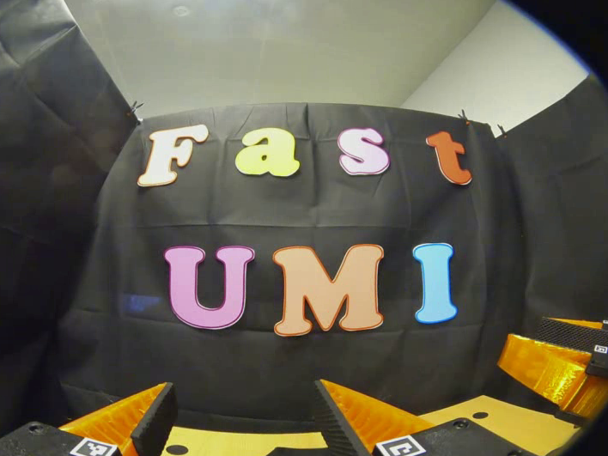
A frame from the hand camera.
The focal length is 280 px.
[INFO] measured depth of the point at (226, 185): 887 mm
[INFO] the point at (267, 289) range from camera: 758 mm
[INFO] camera distance difference the point at (157, 337) vs the point at (392, 430): 616 mm
[INFO] the point at (381, 438) distance from viewpoint: 75 mm
[INFO] distance from the point at (226, 185) to the point at (267, 289): 423 mm
[INFO] depth at the point at (127, 270): 773 mm
[INFO] the point at (57, 408) ↔ the point at (127, 270) distance: 663 mm
[INFO] the point at (57, 408) camera distance: 408 mm
